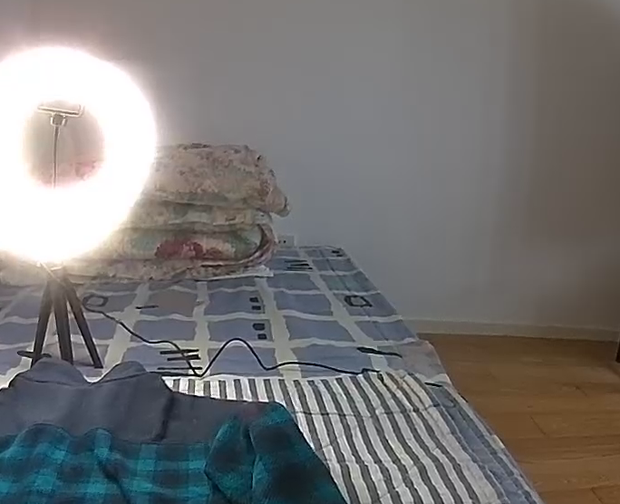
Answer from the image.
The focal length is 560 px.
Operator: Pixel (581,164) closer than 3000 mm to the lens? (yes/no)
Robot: Yes.
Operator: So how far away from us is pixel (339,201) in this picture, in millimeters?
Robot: About 1943 mm.
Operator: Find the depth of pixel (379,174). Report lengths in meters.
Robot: About 1.939 m.
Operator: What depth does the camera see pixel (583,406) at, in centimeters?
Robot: About 149.4 cm.
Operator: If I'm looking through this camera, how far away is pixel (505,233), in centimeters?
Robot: About 201.8 cm.
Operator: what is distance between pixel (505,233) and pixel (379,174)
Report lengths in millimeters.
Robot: About 525 mm.
